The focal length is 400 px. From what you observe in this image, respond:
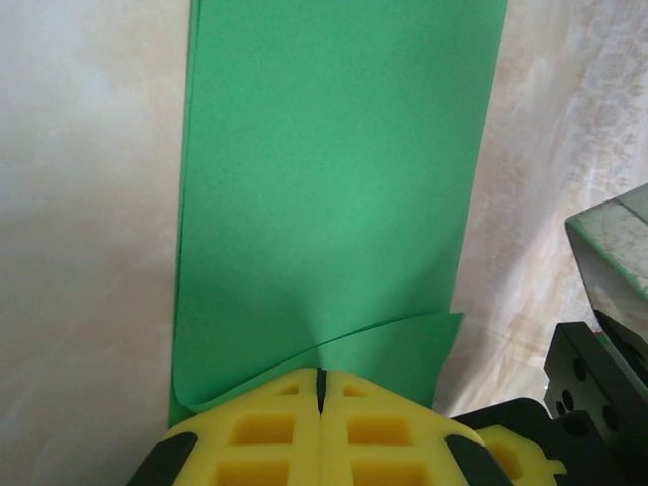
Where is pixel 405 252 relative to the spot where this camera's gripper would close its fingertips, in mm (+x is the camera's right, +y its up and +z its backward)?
(24, 33, -17)

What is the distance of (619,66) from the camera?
0.748 feet

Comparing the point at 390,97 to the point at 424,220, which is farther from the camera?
the point at 424,220

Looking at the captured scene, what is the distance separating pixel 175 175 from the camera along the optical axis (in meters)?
0.061

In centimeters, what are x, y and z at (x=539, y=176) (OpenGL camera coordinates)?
(9.8, 3.1, -17.5)

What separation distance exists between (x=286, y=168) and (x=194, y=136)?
19 millimetres

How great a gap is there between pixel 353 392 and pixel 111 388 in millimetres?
44

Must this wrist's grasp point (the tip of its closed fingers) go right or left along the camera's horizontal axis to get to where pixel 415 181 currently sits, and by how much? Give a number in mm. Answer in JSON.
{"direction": "right", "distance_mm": 26}

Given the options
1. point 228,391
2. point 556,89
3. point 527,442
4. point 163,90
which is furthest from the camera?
point 556,89

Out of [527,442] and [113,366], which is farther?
[527,442]

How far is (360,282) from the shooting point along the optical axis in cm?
9.9

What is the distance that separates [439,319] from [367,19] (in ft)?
0.308

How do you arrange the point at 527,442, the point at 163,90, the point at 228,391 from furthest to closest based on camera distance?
the point at 527,442, the point at 228,391, the point at 163,90

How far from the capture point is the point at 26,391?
0.054 m

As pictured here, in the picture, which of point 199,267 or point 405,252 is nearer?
point 199,267

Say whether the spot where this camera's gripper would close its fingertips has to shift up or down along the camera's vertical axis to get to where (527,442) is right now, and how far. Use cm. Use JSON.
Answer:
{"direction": "down", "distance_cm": 1.9}

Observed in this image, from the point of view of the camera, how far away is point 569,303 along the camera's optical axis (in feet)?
0.897

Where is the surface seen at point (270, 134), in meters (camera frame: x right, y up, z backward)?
(-0.008, 0.020, -0.072)

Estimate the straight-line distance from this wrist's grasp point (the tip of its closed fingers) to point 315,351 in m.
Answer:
0.010

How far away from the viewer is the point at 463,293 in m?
0.145

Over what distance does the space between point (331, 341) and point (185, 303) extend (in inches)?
1.60

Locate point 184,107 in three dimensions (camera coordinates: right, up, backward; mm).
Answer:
(-20, 21, -60)

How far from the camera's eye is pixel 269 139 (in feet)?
0.237

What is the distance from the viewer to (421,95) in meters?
0.101

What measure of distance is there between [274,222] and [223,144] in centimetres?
1.8

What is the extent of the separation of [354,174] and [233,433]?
0.190ft

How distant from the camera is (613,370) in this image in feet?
0.370
